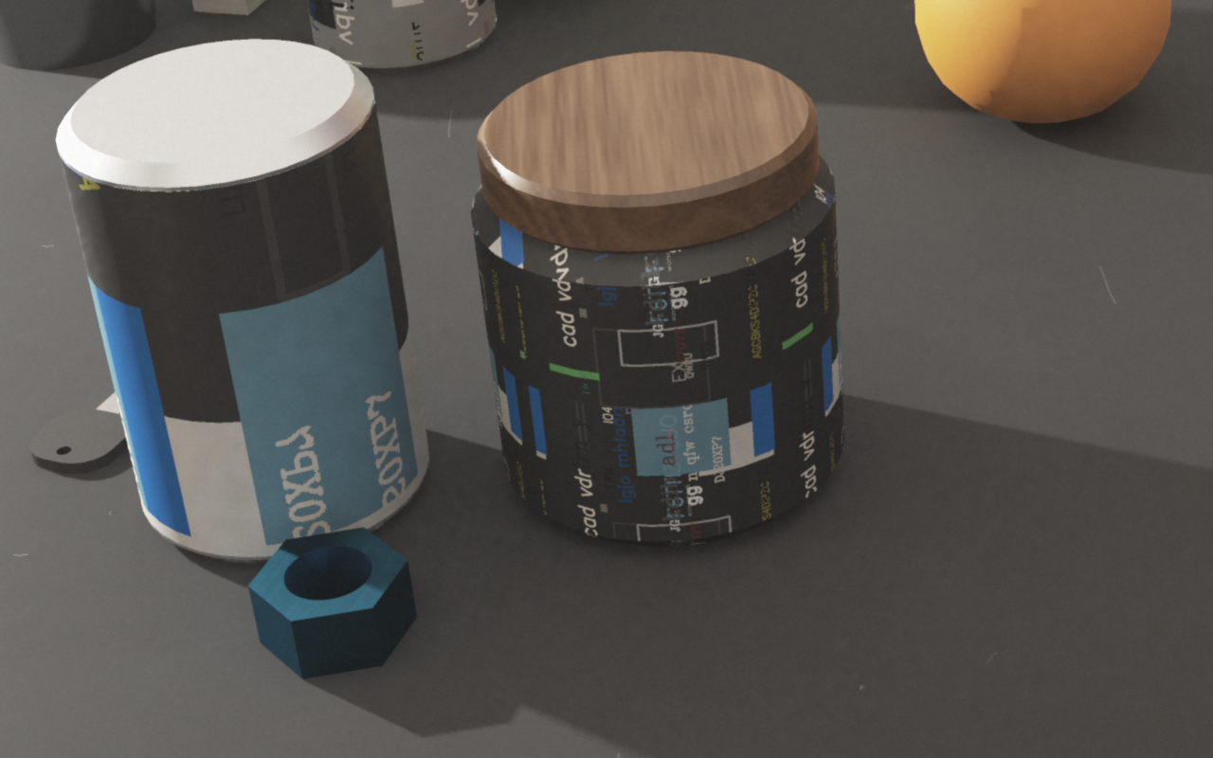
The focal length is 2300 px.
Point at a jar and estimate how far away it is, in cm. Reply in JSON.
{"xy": [660, 296], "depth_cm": 51.1}
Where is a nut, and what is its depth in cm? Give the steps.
Pixel: (333, 603)
Opposite edges: (255, 615), (412, 589)
Span in the image = √((412 - 255)² + (615 - 589)²) = 159 px
Real span ≈ 3.6 cm
Distance from the camera = focal length × real span / span in the image = 2300 × 3.6 / 159 = 52.1 cm
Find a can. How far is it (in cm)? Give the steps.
Pixel: (248, 293)
Opposite edges: (198, 45), (313, 535)
Span in the image = √((313 - 198)² + (535 - 45)²) = 503 px
Real span ≈ 12.2 cm
Distance from the camera = focal length × real span / span in the image = 2300 × 12.2 / 503 = 55.8 cm
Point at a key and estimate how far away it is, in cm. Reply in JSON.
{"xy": [81, 440], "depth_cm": 61.2}
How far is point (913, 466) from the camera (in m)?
0.57
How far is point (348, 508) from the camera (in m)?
0.56
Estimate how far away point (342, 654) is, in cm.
52.1
